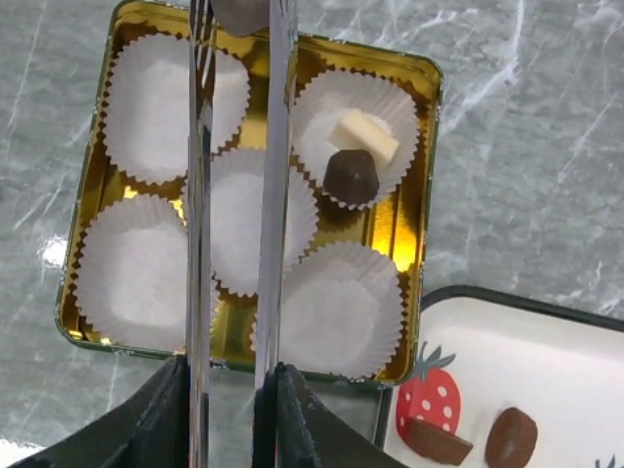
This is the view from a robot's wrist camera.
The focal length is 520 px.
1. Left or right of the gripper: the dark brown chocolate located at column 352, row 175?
right
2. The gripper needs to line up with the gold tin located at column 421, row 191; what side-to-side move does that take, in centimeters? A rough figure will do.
9 cm right or so.
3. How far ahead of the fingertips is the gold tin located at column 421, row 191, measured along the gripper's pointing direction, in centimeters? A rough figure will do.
Around 14 cm forward.
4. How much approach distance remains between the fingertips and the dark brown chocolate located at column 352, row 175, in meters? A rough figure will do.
0.15 m in the pointing direction.
